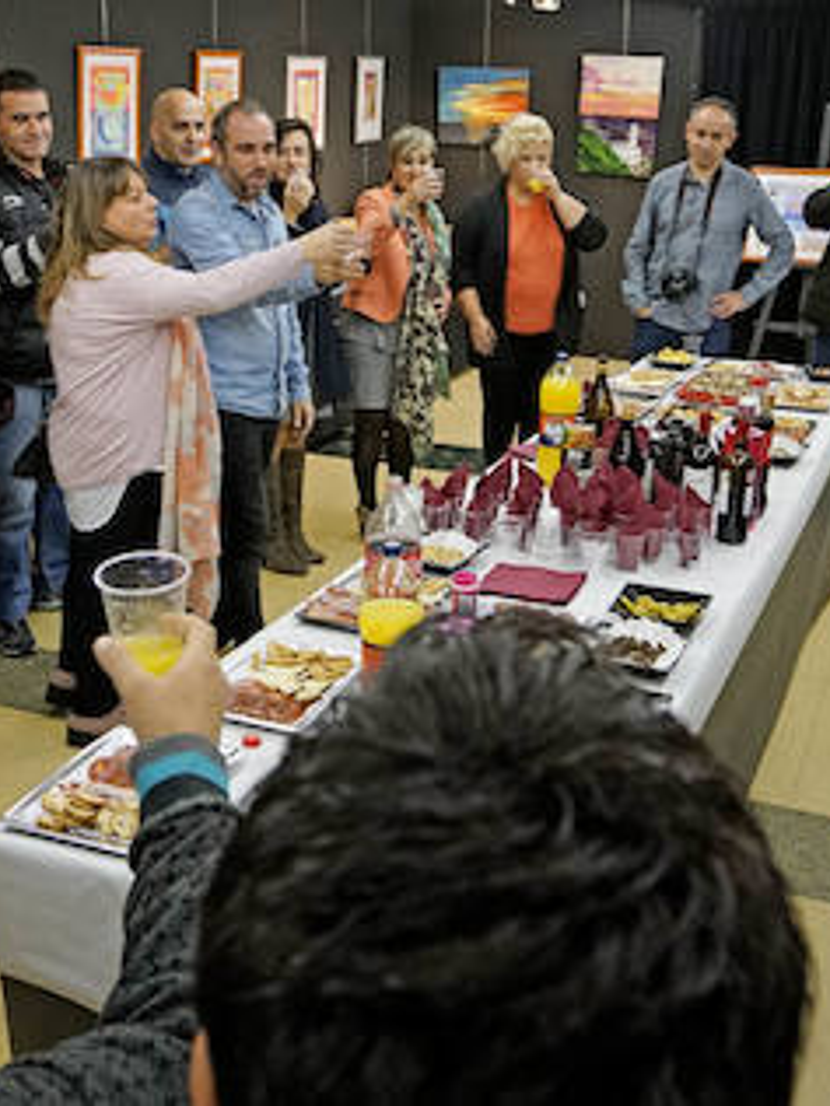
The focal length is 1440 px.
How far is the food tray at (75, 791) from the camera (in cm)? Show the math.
Endpoints: (2, 816), (137, 815)
Real span ~ 20.3 cm
Span in the image = sqrt((137 - 2)**2 + (816 - 815)**2) = 135 px
Distance = focal length * real span / span in the image = 1440 * 20.3 / 135 = 216.5 cm
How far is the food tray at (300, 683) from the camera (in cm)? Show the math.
Endpoints: (226, 666), (357, 666)
Real span ~ 23.8 cm
Span in the image = 357 - 226 = 131 px
Distance = focal length * real span / span in the image = 1440 * 23.8 / 131 = 261.6 cm
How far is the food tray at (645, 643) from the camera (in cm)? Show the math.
Endpoints: (593, 621), (676, 663)
Real span ~ 17.7 cm
Span in the image = sqrt((676 - 593)**2 + (663 - 621)**2) = 93 px
Distance = focal length * real span / span in the image = 1440 * 17.7 / 93 = 274.1 cm
